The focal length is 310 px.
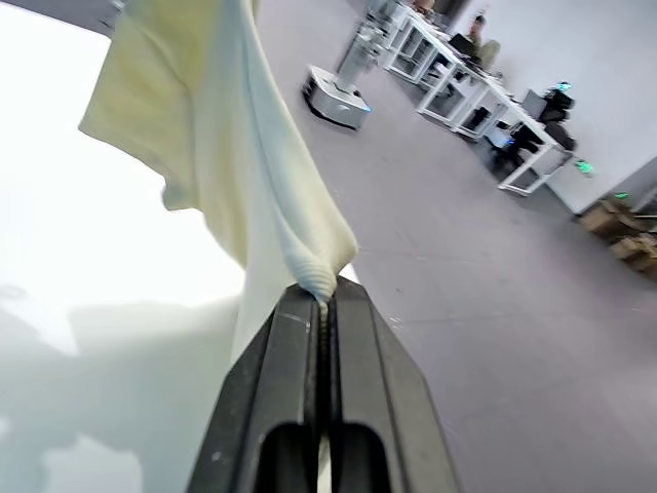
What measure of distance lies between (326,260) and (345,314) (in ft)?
0.077

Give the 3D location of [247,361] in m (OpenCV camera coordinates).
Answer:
(-0.016, 0.020, 0.063)

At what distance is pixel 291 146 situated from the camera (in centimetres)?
10.3

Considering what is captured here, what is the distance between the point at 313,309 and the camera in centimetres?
7.5

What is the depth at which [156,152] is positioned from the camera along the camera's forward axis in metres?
0.211

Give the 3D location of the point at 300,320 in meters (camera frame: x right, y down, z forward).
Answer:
(-0.006, 0.013, 0.071)

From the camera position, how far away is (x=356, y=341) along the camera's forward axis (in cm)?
6.5

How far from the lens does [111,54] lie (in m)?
0.169

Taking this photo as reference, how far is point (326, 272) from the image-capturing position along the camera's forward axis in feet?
0.272

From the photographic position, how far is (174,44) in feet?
0.541

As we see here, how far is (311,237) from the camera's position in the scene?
0.300ft

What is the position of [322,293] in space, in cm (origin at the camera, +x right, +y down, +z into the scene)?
(-0.1, 0.7, 7.9)

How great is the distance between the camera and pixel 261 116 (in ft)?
0.345

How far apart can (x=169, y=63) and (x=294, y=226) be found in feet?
0.489
